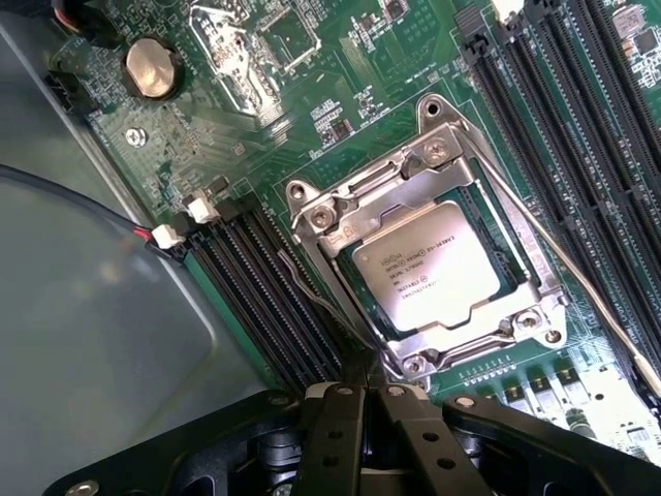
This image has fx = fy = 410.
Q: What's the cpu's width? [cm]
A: 4.3 centimeters.
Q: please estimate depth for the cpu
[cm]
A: 14.6 centimeters.
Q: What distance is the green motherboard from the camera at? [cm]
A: 14.4 centimeters.
